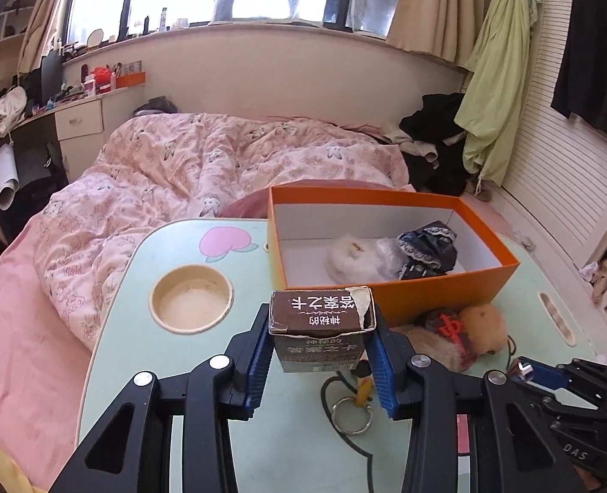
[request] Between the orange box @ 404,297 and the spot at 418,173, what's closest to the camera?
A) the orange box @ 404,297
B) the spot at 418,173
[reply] A
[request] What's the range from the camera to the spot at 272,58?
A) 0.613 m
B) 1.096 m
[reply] B
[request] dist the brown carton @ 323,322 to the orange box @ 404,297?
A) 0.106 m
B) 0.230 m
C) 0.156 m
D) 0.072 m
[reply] A
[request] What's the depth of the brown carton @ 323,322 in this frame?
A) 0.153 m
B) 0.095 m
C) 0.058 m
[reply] B
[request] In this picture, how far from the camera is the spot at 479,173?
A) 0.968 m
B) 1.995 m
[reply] A
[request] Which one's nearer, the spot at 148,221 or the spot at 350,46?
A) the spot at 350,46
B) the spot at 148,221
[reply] B
